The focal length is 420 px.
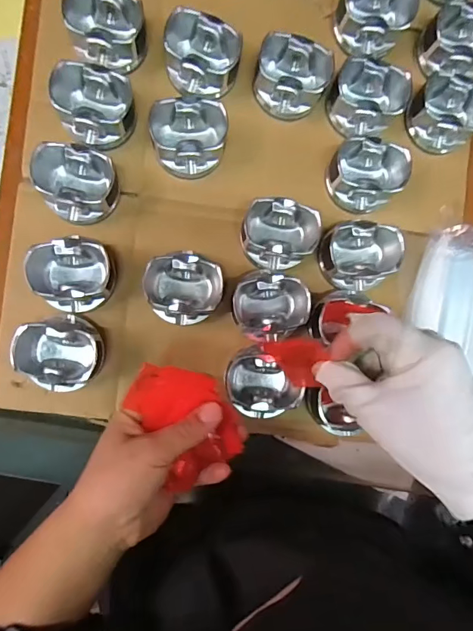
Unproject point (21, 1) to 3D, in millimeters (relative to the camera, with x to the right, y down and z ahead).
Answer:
(-212, -307, 428)

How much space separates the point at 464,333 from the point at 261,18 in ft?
1.28

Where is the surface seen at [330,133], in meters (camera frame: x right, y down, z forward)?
(0.096, -0.185, 0.447)

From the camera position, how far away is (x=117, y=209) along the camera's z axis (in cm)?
41.7

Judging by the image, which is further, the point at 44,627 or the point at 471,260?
the point at 471,260

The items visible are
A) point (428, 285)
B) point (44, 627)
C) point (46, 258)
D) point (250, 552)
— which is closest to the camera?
point (44, 627)

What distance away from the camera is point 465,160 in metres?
0.47

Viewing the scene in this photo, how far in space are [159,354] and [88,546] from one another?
0.644 feet

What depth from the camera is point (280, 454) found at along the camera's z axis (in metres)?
0.44

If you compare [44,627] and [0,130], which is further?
[0,130]

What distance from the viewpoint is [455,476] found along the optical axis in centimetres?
23.3

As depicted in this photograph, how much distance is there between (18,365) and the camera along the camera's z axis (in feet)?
1.16

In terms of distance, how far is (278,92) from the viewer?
1.380ft

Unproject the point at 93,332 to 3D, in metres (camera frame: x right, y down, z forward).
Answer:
(-0.132, 0.016, 0.383)

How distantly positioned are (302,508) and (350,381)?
0.16m

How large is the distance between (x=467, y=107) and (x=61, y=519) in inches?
20.70

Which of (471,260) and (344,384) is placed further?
(471,260)

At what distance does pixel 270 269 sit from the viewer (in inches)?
16.26

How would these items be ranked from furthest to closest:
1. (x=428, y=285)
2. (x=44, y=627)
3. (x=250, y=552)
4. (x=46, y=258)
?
(x=428, y=285)
(x=46, y=258)
(x=250, y=552)
(x=44, y=627)

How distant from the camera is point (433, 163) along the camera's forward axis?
0.46 m

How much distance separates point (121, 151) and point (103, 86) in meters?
0.06

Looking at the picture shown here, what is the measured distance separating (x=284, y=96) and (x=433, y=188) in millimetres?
183

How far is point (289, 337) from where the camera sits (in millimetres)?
421
